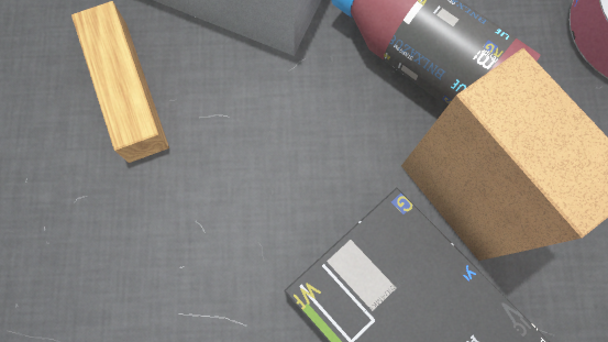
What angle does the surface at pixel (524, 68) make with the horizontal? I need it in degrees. ~0 deg
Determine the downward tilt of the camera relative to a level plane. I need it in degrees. ~73 deg
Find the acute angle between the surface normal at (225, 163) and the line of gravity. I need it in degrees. ~0 deg
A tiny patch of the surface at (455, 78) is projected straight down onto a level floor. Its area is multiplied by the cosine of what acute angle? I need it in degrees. ~57 deg
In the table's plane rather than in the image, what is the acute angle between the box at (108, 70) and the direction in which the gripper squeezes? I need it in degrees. ~69 deg
